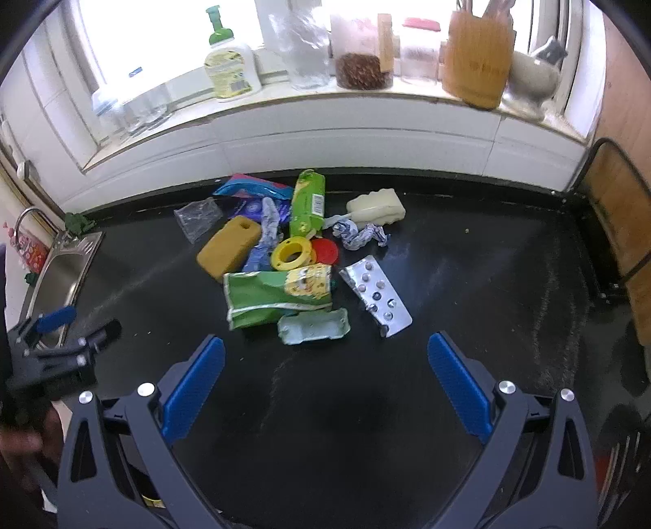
the point at column 322, row 154 depth (from camera) (inches)	14
the point at column 499, row 338 vs the point at column 244, row 189 farther	point at column 244, row 189
the point at column 386, row 392 depth value (inches)	10
